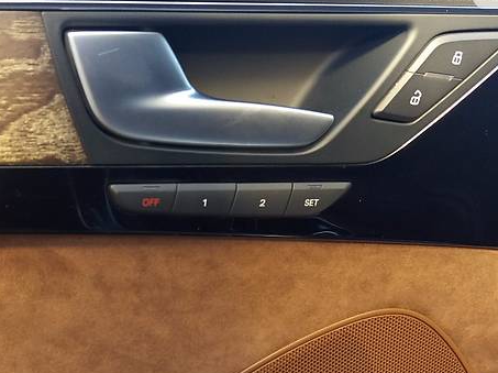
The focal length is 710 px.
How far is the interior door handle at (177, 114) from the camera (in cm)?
33.4
